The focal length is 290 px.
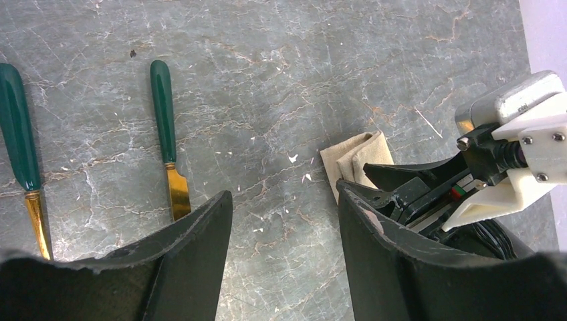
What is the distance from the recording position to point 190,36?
25.1cm

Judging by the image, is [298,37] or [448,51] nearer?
[298,37]

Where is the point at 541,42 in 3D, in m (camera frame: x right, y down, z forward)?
(0.538, -0.253, 0.609)

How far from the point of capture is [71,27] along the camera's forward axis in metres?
0.21

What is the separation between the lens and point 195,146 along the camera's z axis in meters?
0.24

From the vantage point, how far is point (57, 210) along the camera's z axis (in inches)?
7.61

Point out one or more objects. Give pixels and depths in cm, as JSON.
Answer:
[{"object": "knife", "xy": [167, 134], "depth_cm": 22.5}]

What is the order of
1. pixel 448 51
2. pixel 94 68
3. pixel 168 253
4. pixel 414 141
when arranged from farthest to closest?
pixel 448 51 → pixel 414 141 → pixel 94 68 → pixel 168 253

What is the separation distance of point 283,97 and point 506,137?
0.683 ft

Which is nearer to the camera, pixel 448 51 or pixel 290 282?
pixel 290 282

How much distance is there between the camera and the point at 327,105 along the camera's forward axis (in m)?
0.32

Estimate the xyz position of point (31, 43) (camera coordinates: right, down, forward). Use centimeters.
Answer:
(-17.5, -8.1, 19.6)

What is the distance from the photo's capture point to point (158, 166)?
0.23 meters

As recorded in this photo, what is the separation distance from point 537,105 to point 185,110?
0.23 metres

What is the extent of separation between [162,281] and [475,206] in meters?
0.14

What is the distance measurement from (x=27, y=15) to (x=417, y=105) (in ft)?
1.35

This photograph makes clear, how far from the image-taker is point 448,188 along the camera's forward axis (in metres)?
0.16

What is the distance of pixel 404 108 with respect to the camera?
1.257ft
